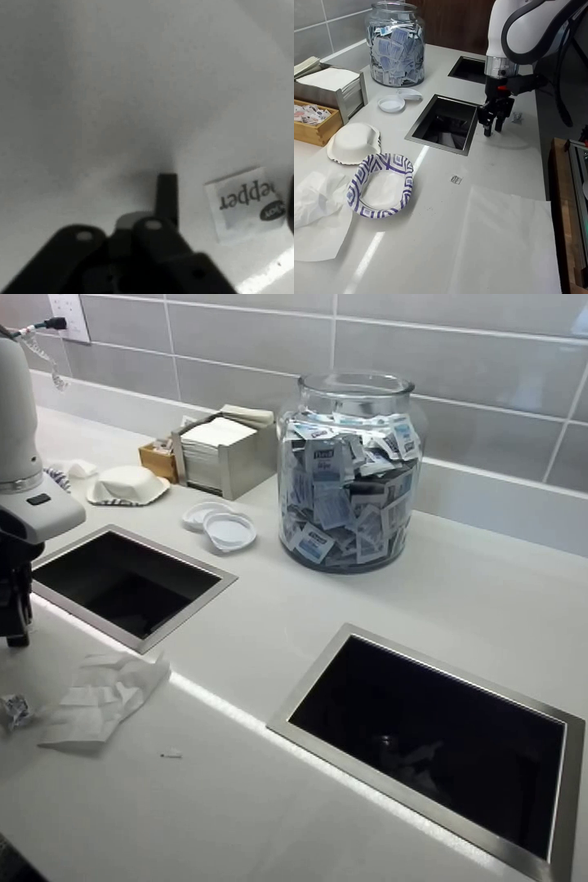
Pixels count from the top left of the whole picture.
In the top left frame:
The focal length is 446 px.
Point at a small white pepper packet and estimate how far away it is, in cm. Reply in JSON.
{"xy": [244, 209], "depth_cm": 17.1}
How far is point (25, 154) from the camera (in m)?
0.16
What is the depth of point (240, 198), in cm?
17.0
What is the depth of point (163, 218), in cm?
12.8
